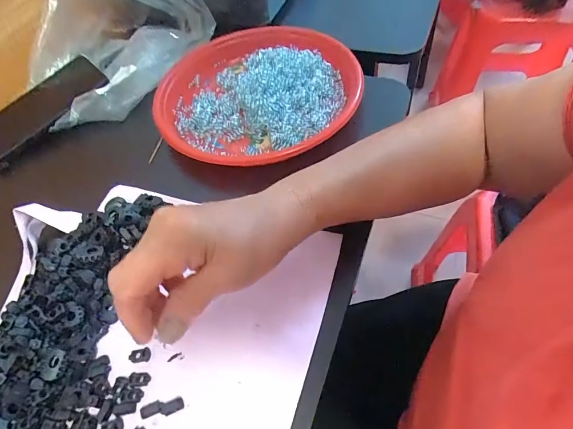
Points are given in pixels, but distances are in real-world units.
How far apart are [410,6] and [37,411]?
86.4 cm

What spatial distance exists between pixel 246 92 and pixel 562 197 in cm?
31.5

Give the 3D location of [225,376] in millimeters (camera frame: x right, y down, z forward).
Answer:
(-45, 120, 271)

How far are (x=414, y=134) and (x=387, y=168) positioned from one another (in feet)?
0.135

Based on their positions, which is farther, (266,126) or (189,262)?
(266,126)

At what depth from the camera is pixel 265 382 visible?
26.4 centimetres

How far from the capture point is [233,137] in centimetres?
40.9

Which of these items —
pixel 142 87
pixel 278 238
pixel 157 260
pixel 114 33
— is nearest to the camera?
pixel 157 260

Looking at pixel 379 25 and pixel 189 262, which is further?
pixel 379 25

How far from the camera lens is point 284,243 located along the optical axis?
9.63 inches

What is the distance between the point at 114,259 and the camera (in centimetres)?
32.1

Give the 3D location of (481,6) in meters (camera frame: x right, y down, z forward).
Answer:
(0.542, -0.577, 1.018)

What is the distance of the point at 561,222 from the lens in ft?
0.786

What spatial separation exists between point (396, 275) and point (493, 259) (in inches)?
29.70

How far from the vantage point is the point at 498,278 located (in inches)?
9.98

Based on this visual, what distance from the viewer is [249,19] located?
54.8 cm

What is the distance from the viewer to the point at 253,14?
21.03 inches

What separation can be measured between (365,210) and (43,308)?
0.879 ft

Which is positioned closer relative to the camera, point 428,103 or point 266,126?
point 266,126

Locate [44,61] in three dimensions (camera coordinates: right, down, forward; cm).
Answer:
(-31.1, -19.7, 47.2)

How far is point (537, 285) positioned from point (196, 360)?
23.8cm

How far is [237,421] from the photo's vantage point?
255 millimetres

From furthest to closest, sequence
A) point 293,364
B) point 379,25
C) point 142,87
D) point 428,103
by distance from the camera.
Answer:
point 428,103
point 379,25
point 142,87
point 293,364
